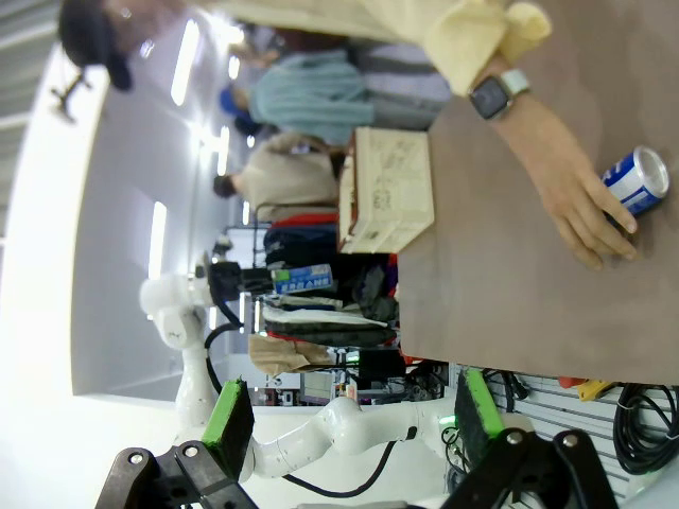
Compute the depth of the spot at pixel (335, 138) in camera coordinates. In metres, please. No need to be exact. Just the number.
2.1

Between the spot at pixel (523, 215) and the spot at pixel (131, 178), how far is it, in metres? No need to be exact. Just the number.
2.6

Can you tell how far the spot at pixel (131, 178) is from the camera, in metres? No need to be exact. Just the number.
2.4

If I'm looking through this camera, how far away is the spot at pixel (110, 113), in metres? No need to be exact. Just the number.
2.1

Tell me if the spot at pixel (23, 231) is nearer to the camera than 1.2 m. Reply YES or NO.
NO

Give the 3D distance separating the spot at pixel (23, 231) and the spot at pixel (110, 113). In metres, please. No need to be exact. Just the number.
1.0

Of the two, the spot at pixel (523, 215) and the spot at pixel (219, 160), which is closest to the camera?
spot at pixel (523, 215)

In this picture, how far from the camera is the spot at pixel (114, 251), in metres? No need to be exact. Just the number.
2.2

